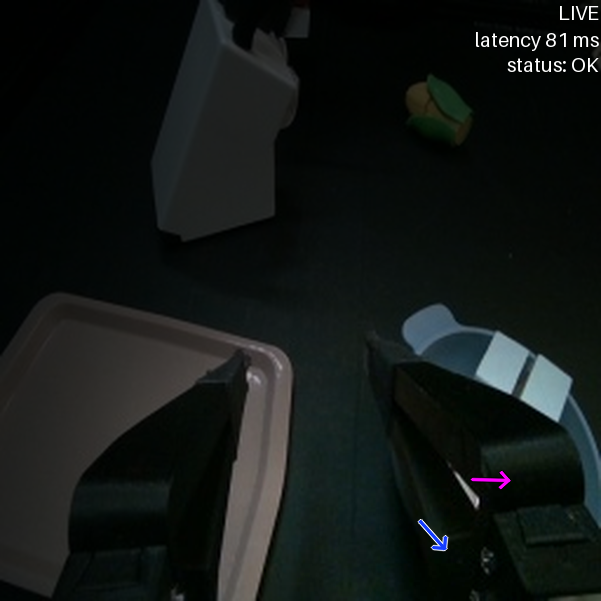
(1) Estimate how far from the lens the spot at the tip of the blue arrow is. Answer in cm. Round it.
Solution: 10 cm.
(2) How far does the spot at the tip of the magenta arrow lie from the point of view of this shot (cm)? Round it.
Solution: 7 cm.
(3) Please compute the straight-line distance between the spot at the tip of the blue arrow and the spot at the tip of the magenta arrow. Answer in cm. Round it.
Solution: 4 cm.
